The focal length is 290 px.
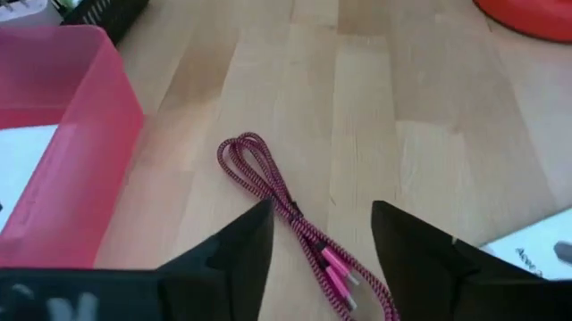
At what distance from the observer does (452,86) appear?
236 mm

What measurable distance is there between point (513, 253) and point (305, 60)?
0.677 ft

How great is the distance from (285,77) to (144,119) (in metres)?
0.122

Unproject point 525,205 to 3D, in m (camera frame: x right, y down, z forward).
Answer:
(0.150, 0.027, 0.181)

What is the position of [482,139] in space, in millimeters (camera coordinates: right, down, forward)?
(140, -17, 208)

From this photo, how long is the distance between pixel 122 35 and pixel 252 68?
140mm

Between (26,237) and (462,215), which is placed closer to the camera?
(26,237)

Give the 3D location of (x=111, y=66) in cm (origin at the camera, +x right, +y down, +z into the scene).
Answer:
(-11.4, -6.2, 18.4)

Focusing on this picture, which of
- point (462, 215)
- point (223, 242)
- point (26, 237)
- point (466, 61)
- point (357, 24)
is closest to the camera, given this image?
point (223, 242)

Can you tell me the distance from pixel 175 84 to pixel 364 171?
0.177m

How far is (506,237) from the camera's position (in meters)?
0.157

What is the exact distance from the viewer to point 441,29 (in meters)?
0.274

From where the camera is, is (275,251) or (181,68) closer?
(275,251)

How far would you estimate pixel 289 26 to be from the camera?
0.287 metres

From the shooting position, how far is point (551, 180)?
0.622ft

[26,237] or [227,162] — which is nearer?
[26,237]

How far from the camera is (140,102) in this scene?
0.243m

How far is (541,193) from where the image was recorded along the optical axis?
18.5cm

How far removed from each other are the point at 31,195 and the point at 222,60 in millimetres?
183

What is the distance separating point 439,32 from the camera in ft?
0.890

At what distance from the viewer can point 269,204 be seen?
3.96 inches

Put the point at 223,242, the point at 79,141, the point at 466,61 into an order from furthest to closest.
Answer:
the point at 466,61 > the point at 79,141 > the point at 223,242

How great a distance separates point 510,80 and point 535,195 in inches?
4.16
